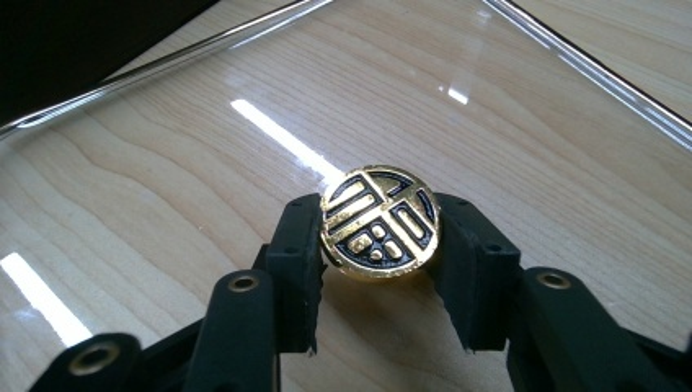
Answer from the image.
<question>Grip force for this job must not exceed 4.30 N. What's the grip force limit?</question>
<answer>The grip force limit is 4.30 N.</answer>
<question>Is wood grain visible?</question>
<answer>Yes, it is visible.</answer>
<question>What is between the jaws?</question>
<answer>A round object with a raised gold-and-black design is between the two jaws.</answer>
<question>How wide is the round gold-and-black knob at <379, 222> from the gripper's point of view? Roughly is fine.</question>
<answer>Roughly 3 centimetres</answer>
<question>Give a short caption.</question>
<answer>A black gripper holds a round gold-and-black object above a clear panel over pale wood.</answer>
